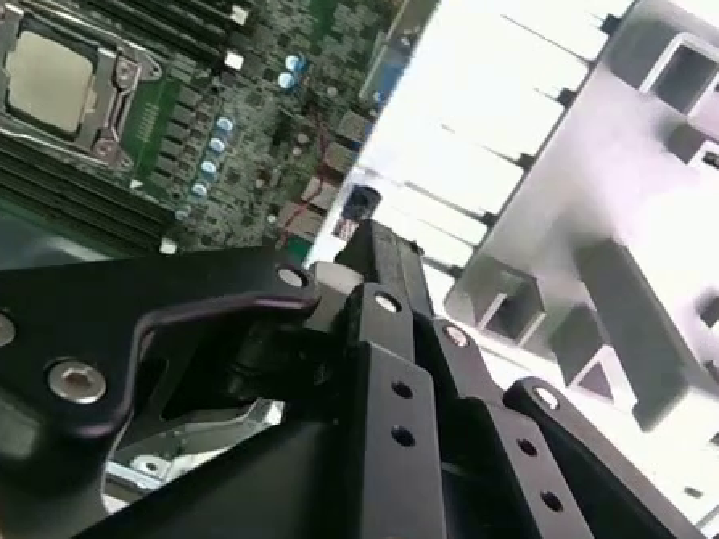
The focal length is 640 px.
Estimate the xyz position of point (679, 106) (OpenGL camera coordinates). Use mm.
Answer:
(151, 76, -306)

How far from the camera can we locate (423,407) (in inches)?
3.66

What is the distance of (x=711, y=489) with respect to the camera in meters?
0.474

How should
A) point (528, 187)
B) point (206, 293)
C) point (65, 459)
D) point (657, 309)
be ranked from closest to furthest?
point (65, 459) → point (206, 293) → point (657, 309) → point (528, 187)

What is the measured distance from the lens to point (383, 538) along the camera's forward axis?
0.066 metres

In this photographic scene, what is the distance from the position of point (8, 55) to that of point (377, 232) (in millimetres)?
268

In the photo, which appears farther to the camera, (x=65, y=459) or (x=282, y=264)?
(x=282, y=264)

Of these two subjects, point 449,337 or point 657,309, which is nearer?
point 449,337

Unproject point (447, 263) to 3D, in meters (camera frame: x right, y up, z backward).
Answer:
(0.054, 0.004, -0.397)

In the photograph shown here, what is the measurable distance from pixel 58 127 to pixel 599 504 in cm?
33.6

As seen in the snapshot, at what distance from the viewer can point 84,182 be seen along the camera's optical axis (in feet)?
1.188

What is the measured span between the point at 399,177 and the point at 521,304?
20.4cm

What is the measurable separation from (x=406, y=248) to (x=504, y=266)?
0.783ft

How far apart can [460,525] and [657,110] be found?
314 millimetres

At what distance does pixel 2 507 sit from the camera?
0.065 m

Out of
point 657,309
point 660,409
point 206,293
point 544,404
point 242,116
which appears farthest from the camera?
point 242,116

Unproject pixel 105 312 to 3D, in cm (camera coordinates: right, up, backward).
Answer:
(-3.4, -0.6, -8.4)

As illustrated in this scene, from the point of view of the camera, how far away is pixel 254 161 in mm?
351

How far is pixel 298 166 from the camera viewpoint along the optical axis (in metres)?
0.351

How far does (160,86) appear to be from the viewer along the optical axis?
1.097 ft

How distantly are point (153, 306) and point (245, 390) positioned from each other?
1.07 inches

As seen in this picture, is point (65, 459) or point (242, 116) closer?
point (65, 459)

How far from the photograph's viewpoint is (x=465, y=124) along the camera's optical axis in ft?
1.163
